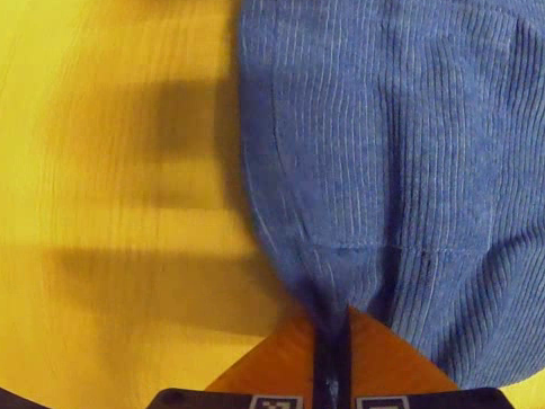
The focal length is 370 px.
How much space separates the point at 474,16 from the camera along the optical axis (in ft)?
0.400

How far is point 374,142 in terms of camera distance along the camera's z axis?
0.129 meters

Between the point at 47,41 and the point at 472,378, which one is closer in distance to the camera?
the point at 472,378

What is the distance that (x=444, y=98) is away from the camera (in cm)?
12.2

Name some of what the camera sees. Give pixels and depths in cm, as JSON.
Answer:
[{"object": "yellow table", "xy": [62, 149], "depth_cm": 16.7}]

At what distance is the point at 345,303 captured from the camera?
0.128 m

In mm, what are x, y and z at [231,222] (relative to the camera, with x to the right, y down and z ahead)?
(-18, 9, 152)

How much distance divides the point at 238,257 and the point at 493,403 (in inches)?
4.54

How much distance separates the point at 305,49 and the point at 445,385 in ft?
0.468

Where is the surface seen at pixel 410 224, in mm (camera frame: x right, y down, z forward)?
(50, 9, 124)

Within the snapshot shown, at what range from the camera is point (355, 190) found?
13.0cm

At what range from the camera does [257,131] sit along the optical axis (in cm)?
13.9

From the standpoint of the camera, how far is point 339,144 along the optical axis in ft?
0.428

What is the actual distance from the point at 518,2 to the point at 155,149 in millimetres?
197

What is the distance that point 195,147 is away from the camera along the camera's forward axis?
15.4cm

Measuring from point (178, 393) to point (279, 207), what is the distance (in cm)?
8.4
